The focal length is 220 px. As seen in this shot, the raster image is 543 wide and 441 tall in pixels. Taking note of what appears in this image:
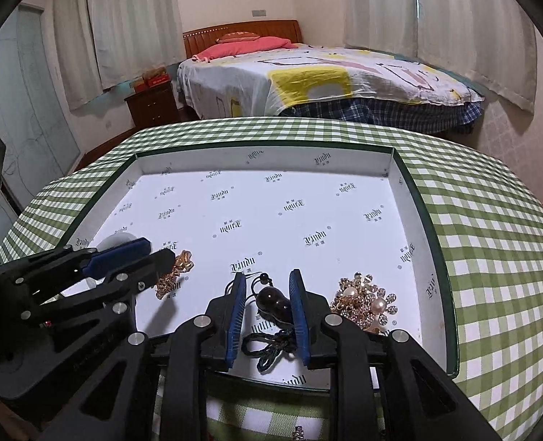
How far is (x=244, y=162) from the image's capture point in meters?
0.24

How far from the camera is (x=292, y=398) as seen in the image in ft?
0.31

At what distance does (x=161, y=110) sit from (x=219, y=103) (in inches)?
55.47

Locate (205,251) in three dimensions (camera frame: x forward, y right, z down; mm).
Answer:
(173, -53, 25)

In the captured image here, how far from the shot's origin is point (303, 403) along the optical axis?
0.09 meters

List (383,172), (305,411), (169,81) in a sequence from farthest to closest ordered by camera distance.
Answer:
(169,81) → (383,172) → (305,411)

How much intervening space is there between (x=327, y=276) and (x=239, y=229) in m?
0.08

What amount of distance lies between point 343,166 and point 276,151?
0.07 meters

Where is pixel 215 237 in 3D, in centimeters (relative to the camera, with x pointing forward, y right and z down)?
(18.3, -4.7, 1.4)

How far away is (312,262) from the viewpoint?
0.16m

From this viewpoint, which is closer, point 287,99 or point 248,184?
point 248,184

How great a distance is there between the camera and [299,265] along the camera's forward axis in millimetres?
156

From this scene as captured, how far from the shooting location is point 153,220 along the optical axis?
8.13 inches

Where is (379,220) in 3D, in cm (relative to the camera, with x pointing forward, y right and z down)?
(17.6, 9.4, 0.0)

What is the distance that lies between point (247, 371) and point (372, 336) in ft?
0.25

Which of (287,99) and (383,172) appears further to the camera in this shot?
(287,99)

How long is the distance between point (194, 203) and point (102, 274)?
0.399ft

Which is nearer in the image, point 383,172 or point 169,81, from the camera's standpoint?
point 383,172

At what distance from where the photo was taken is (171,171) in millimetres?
272

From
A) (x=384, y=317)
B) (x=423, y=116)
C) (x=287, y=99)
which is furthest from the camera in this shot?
(x=423, y=116)

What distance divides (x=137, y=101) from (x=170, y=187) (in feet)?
6.57

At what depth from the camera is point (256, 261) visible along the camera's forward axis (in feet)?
0.53

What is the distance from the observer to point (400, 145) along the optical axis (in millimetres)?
303
